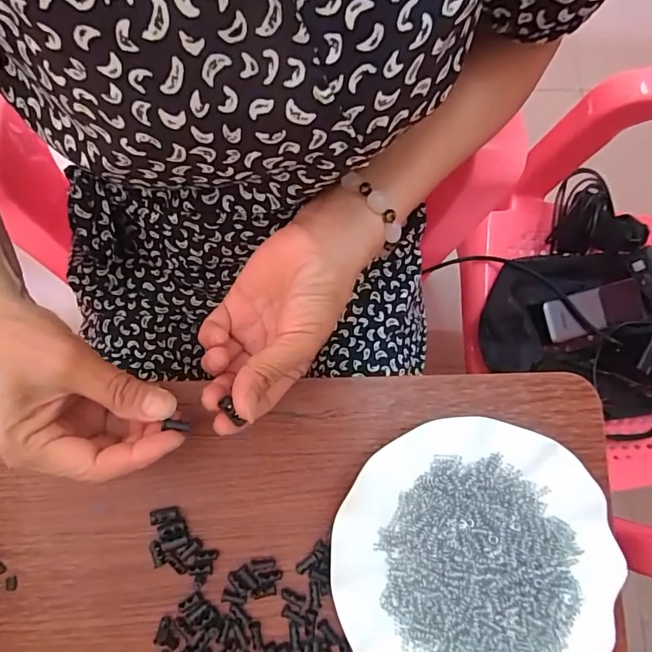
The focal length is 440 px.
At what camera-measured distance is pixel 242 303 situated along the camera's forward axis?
293 mm

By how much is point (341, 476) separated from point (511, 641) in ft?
0.496

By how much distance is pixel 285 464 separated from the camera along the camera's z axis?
1.003 feet

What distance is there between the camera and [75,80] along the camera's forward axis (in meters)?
0.191

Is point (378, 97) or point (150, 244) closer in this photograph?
point (378, 97)

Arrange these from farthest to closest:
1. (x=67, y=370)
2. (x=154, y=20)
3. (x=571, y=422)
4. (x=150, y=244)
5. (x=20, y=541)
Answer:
(x=150, y=244)
(x=571, y=422)
(x=20, y=541)
(x=67, y=370)
(x=154, y=20)

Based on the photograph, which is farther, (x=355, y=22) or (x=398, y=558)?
(x=398, y=558)

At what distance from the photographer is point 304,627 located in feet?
0.911

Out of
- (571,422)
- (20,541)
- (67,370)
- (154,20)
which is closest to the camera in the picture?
(154,20)

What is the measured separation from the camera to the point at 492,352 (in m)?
0.561

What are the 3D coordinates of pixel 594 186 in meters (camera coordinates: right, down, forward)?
(0.316, -0.162, 0.587)

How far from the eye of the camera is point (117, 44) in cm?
17.8

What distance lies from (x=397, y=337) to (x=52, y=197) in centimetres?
38.8

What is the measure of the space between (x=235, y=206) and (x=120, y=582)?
26.7 centimetres

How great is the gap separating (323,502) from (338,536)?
30 mm

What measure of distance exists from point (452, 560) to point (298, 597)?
0.107 m

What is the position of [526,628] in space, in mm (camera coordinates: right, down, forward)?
(131, 201, 286)

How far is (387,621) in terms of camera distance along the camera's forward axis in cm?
27.7

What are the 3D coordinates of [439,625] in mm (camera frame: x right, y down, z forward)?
(74, 199, 281)

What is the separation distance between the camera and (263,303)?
290 mm

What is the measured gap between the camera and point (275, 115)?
208 millimetres

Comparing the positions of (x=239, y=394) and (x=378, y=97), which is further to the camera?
(x=239, y=394)
